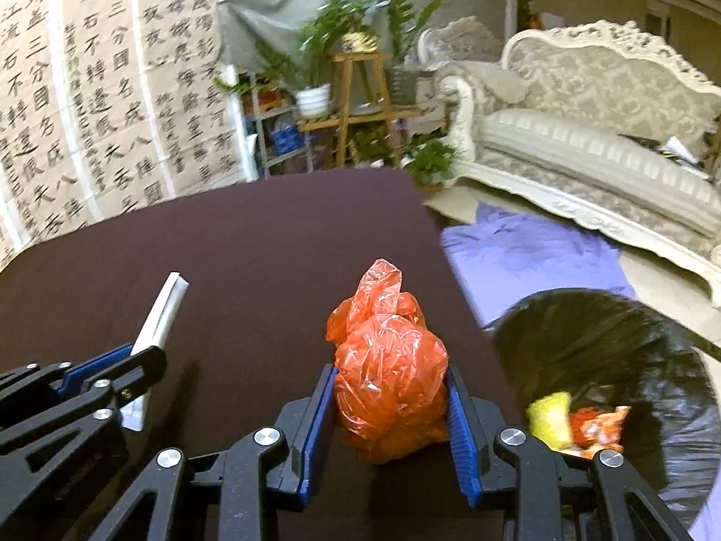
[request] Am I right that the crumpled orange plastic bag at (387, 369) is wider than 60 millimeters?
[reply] no
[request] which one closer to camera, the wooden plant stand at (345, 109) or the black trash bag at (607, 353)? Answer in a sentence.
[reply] The nearer one is the black trash bag.
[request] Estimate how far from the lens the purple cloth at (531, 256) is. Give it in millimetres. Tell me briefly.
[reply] Approximately 1282 millimeters.
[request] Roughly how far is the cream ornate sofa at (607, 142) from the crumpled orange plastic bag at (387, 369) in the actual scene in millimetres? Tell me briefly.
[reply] About 1567 millimeters, straight-line.
